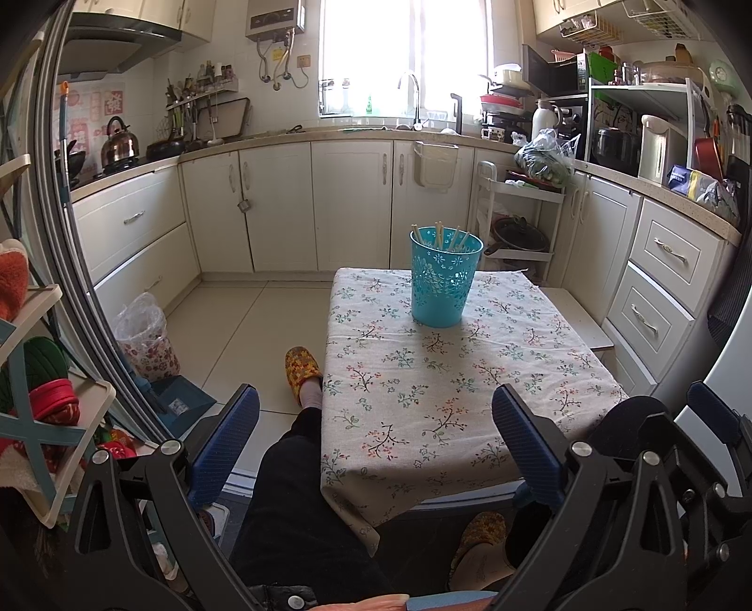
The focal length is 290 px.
Input: Tell me which of the floral cloth at (423, 399) and the bagged bin at (145, 336) is more distant from the lens.
Output: The bagged bin lies farther out.
Input: Verify: width of the turquoise perforated holder at (444, 278) > 200 millimeters? (Y/N)
Output: N
Input: What's the depth of the turquoise perforated holder at (444, 278) in this frame? No need to be exact.
Output: Estimated at 470 millimeters.
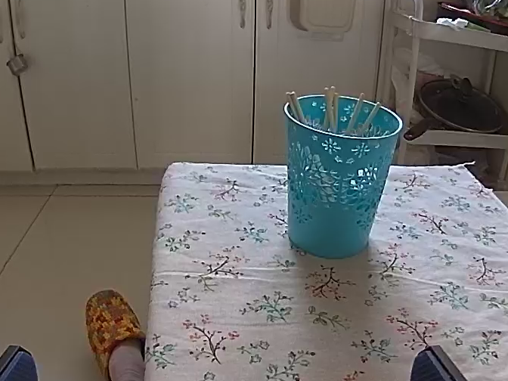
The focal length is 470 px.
Input: Tell me which of the teal perforated holder at (342, 175) and the floral cloth at (346, 364) is more distant from the lens.
Output: The teal perforated holder lies farther out.
Input: Verify: width of the teal perforated holder at (342, 175) > 59 millimeters? (Y/N)
Output: Y
